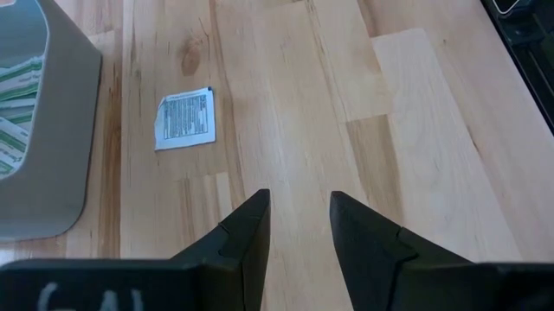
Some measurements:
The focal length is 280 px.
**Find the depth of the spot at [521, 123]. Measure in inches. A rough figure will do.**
8 inches

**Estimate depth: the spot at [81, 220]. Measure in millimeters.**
216 millimeters

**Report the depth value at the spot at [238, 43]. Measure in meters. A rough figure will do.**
0.25 meters

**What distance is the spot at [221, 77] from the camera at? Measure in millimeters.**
240 millimeters

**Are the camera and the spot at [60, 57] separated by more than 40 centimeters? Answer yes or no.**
No

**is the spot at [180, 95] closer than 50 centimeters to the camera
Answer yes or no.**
Yes

